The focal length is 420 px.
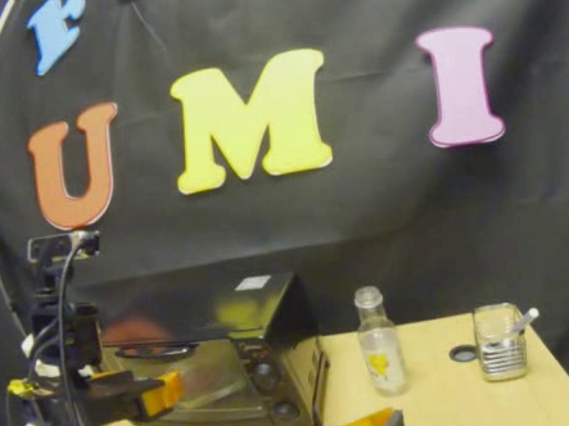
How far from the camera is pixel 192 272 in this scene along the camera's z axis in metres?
0.919

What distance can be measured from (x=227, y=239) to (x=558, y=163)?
0.764m

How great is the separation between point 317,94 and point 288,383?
0.633m

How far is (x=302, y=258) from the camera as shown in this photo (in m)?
0.887

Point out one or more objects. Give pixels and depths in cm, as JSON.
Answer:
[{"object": "oven", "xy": [229, 350], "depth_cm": 53.2}]

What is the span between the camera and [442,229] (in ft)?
2.685

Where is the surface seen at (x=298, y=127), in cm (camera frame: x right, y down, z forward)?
(1.9, -20.2, 86.9)

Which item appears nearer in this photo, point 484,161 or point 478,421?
point 478,421

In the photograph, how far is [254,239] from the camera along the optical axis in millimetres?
908

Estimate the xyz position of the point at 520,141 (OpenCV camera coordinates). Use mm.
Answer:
(491, -189, 764)

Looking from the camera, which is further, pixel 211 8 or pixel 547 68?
pixel 211 8

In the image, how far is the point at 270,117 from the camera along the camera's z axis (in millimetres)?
879

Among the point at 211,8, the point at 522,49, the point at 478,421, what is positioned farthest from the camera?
the point at 211,8

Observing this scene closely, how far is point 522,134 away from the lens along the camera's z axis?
762 mm

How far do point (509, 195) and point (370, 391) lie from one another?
1.804 feet

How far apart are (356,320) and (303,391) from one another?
367 millimetres

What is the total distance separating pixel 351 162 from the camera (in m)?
0.845

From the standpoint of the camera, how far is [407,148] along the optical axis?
0.814 metres
